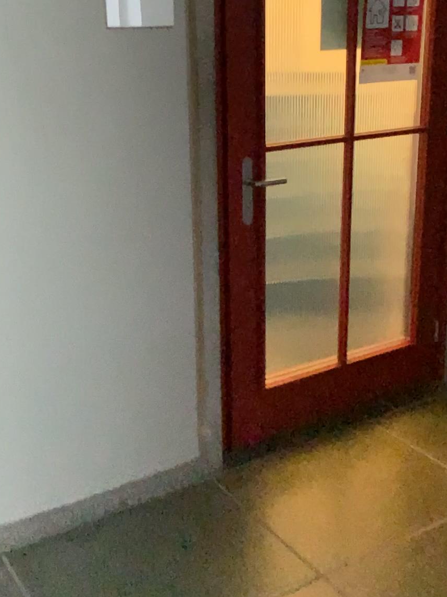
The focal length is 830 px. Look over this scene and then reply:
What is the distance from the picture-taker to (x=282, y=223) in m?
2.84

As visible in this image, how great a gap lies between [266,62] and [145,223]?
2.21ft

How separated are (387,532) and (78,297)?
3.87 feet

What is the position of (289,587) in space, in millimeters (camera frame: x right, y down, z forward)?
(186, 800, 2356)

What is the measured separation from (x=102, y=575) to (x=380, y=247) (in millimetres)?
1544

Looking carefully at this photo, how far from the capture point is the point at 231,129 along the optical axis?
8.64 feet

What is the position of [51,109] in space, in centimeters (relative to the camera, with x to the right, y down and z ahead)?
(-47, -52, 227)

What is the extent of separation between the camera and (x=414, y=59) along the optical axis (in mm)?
2999

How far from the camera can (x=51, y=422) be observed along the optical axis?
2.55 metres

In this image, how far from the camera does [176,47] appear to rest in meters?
2.43

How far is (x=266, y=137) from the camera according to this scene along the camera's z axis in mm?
2725

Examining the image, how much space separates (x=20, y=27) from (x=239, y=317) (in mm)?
1189

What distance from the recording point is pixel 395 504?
2.71m

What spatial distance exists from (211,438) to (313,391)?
0.50 meters

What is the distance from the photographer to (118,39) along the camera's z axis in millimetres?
2314

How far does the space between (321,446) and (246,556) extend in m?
0.68

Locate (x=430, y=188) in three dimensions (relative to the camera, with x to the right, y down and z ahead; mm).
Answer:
(828, -440, 3273)

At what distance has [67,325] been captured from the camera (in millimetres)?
2476
